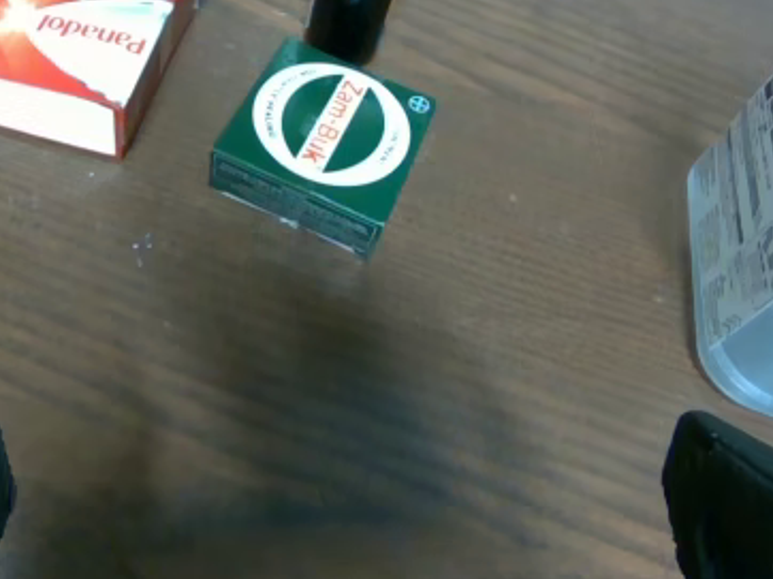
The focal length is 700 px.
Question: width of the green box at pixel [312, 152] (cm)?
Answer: About 6.2 cm, judging by the image.

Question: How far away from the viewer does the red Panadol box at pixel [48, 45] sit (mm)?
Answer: That's 234 mm.

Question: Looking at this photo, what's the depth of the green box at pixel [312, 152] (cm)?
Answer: The camera is 23.4 cm from the green box at pixel [312, 152].

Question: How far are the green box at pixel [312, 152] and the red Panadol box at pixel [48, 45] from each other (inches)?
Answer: 3.8 in or so.

